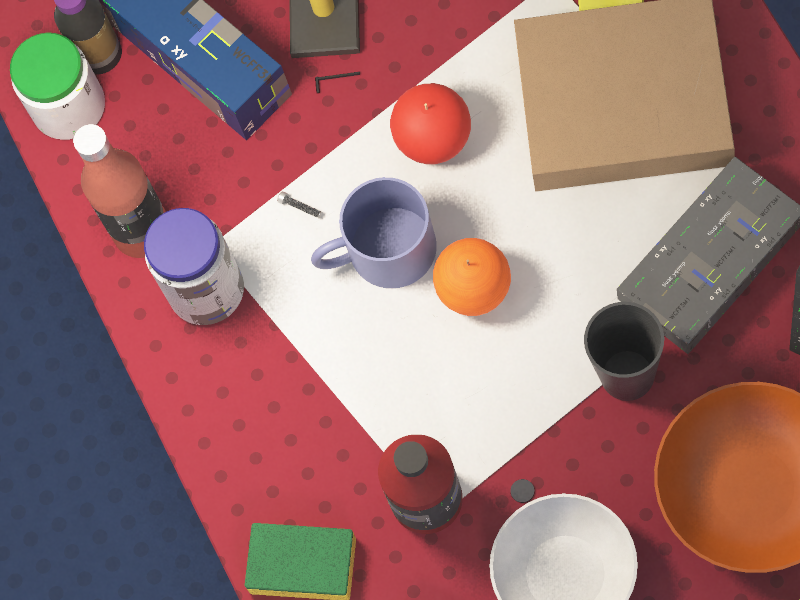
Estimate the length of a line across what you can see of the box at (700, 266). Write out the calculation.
Actual size ~ 17.3 cm
Edges: (657, 316), (772, 184)
Size in pixels = sqrt((772 - 657)**2 + (316 - 184)**2) = 175 px
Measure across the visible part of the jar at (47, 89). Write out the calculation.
Actual size ~ 7.6 cm
Edges: (23, 104), (89, 65)
Size in pixels = sqrt((89 - 23)**2 + (104 - 65)**2) = 77 px
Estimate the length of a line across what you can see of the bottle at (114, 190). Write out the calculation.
Actual size ~ 5.9 cm
Edges: (91, 205), (144, 173)
Size in pixels = sqrt((144 - 91)**2 + (205 - 173)**2) = 62 px
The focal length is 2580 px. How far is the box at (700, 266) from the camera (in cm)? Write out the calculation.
Depth = focal length * actual size / size in pixels = 2580 * 17.3 / 175 = 255.1 cm
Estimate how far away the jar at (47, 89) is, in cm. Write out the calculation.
Depth = focal length * actual size / size in pixels = 2580 * 7.6 / 77 = 254.6 cm
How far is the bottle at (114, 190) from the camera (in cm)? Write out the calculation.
Depth = focal length * actual size / size in pixels = 2580 * 5.9 / 62 = 245.5 cm
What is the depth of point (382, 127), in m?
2.588
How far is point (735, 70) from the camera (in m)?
2.567
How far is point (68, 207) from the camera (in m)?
2.599
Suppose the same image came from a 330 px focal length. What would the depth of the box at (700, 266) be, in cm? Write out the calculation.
Depth = focal length * actual size / size in pixels = 330 * 17.3 / 175 = 32.6 cm
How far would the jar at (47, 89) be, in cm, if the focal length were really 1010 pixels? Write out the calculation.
Depth = focal length * actual size / size in pixels = 1010 * 7.6 / 77 = 99.7 cm
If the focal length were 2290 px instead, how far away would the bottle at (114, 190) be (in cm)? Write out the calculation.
Depth = focal length * actual size / size in pixels = 2290 * 5.9 / 62 = 217.9 cm
